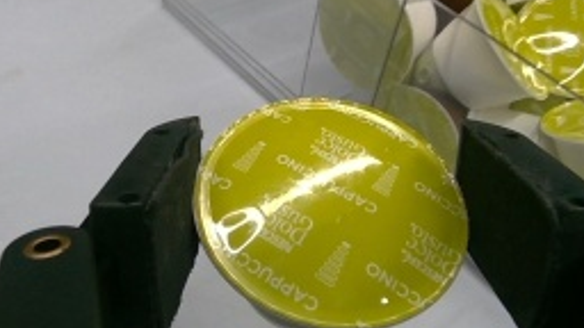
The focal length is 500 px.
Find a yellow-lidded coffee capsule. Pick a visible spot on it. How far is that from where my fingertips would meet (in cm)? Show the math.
Where the fingertips would meet: at (323, 160), depth ≈ 11.4 cm
Yellow-lidded coffee capsule: at (331, 224), depth ≈ 9.2 cm
Ahead = object depth − fingertip depth = 9.2 − 11.4 = -2.2 cm
Right of the fingertips ≈ 0.0 cm
Down from the fingertips ≈ 1.0 cm
Total distance = √(ahead² + right² + down²) = √((-2.2)² + 0.0² + 1.0²) = 2.4 cm
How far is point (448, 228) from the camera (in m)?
0.094
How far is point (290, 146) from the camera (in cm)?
10.2
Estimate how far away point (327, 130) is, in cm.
10.8
